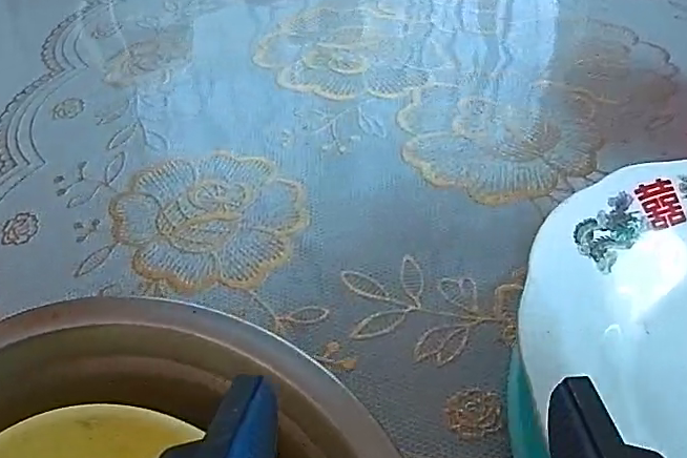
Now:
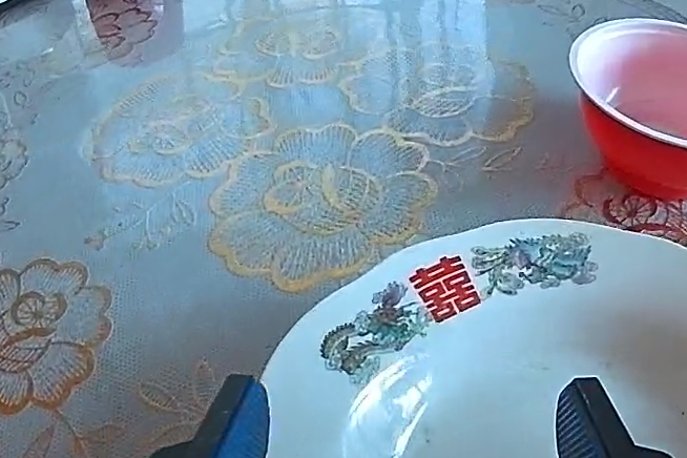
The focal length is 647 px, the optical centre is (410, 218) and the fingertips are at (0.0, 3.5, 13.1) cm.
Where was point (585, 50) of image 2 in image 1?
out of view
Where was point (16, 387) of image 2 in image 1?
[198, 267]
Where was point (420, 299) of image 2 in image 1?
[643, 210]
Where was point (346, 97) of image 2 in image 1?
[514, 49]
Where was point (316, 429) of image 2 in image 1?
[571, 304]
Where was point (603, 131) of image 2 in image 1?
out of view
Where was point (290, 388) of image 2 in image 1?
[550, 266]
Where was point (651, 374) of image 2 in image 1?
out of view
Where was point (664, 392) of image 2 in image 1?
out of view
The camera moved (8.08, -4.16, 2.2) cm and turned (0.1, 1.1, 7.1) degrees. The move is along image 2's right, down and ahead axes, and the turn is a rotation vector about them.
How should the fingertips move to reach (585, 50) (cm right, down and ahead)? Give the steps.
Match in image 1: out of view, so can't triangulate
Depth ≈ 31.7 cm
Right of the camera ≈ 9.0 cm
Down from the camera ≈ -8.6 cm
Offset = (right, down, depth) − fingertips = (9.0, -8.6, 31.7) − (0.0, 3.5, 13.1) = (9.0, -12.1, 18.6) cm
If I closed now, would that point be between the fingertips? no
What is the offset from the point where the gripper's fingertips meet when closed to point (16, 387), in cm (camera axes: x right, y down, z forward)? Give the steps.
Match in image 1: (198, 267)
Lens distortion: too large to triangulate
Depth ≈ 23.7 cm
Right of the camera ≈ -17.2 cm
Down from the camera ≈ 7.4 cm
Offset = (right, down, depth) − fingertips = (-17.2, 7.4, 23.7) − (0.0, 3.5, 13.1) = (-17.2, 3.9, 10.6) cm
If I closed now, would that point be between the fingertips? no
